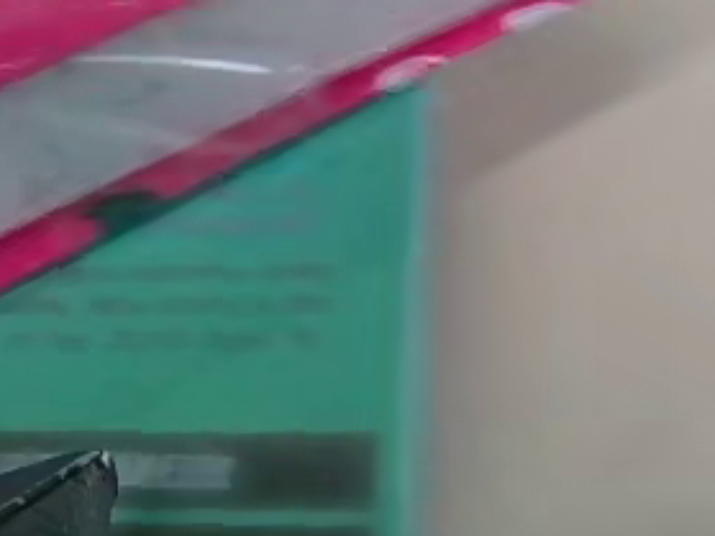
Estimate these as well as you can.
The spot at <490, 229> is how far from the camera (inches)?
6.3in
The spot at <621, 114> or the spot at <149, 511>: which one is farther away from the camera?
The spot at <621, 114>
I need the actual distance from the spot at <349, 432> to the spot at <621, 114>, not the on-screen one. [inches]
3.6in
How far does the camera sit from the spot at <472, 203> (inches)?
6.5in
